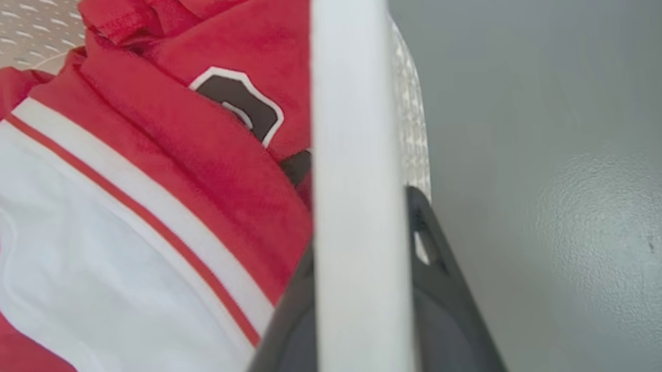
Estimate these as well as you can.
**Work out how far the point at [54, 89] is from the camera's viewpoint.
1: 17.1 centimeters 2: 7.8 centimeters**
1

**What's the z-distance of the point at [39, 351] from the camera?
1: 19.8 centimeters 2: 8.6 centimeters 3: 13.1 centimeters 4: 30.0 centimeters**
1

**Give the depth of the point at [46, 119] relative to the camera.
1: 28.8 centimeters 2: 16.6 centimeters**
2

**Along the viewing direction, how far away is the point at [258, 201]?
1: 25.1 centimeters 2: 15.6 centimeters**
2

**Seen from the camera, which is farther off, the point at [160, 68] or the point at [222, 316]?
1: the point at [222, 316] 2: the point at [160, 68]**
2

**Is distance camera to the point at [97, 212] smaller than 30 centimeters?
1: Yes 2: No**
1

